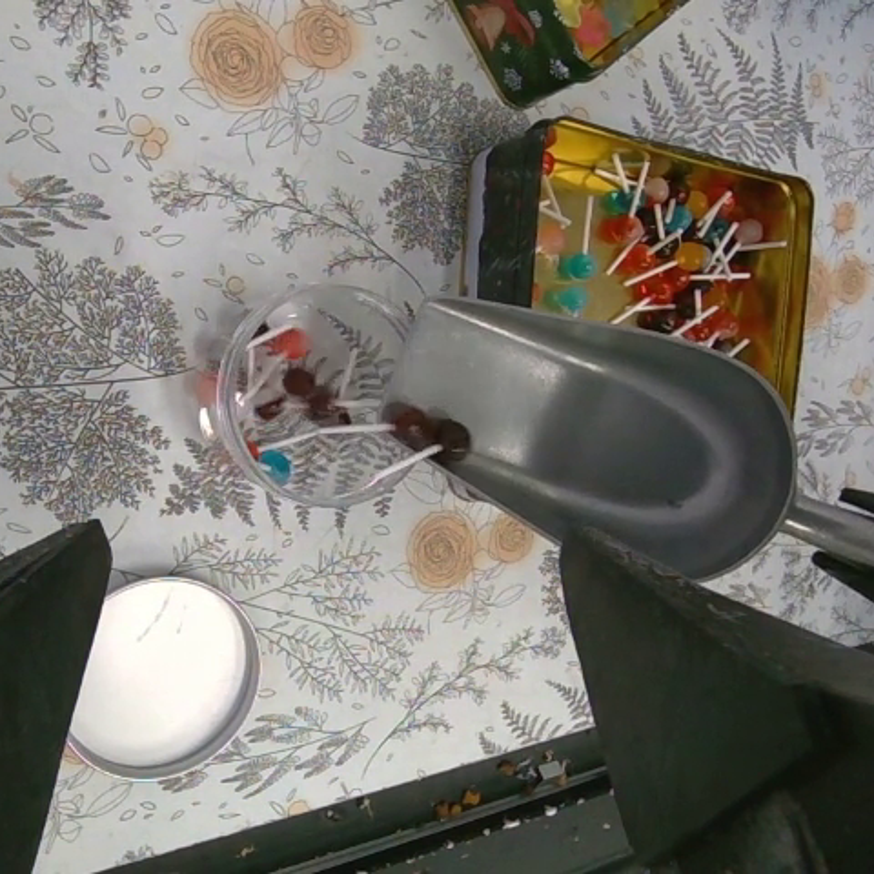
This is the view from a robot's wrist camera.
- left/right distance from the fingertips to the gold tin at (508,272)
(Unit: centimeters) Tell me briefly.
- Maybe 7.5cm to the right.
- How far ahead of the fingertips is the metal scoop at (632,445), measured along the gripper's pointing direction, in centimeters? Tell me briefly.
- 9.6cm from the fingertips.
- Check: the metal scoop at (632,445) lies to the left of the end effector? Write 1 for yes and 0 for no.
- 0
- In the approach direction, what's the distance between the fingertips and the gold tin at (508,272), in centimeters? Tell me briefly.
- Estimated 19.3cm.
